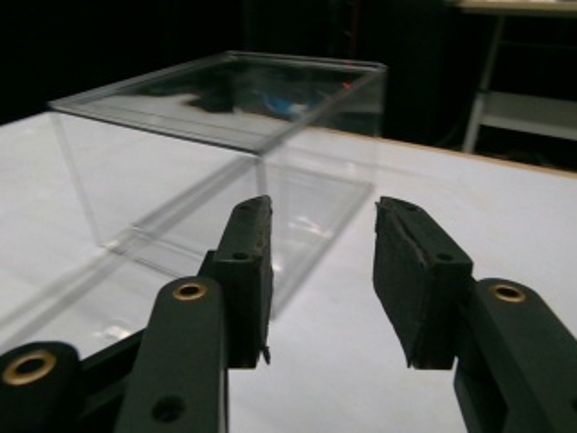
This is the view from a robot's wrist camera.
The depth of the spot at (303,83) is 34.9 centimeters.
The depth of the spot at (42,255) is 30.2 centimeters.
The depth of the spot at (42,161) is 44.9 centimeters.
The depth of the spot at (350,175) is 30.9 centimeters.
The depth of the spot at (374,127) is 32.7 centimeters.
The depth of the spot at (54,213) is 35.2 centimeters.
